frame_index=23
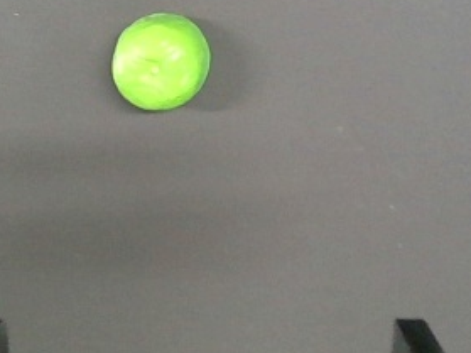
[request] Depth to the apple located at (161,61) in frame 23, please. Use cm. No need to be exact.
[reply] Seen from the camera, the apple located at (161,61) in frame 23 lies at a depth of 49 cm.
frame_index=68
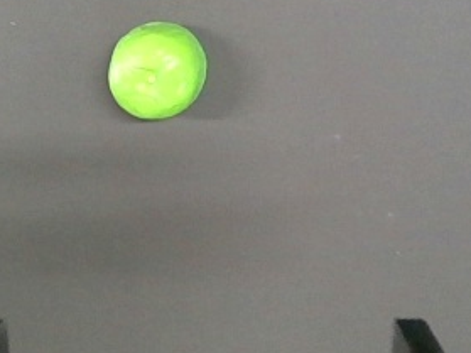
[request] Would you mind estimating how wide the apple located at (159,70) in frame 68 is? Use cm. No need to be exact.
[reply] The real-world width of the apple located at (159,70) in frame 68 is close to 8 cm.
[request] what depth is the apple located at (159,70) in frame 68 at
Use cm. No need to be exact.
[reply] From the lens, the apple located at (159,70) in frame 68 is about 49 cm away.
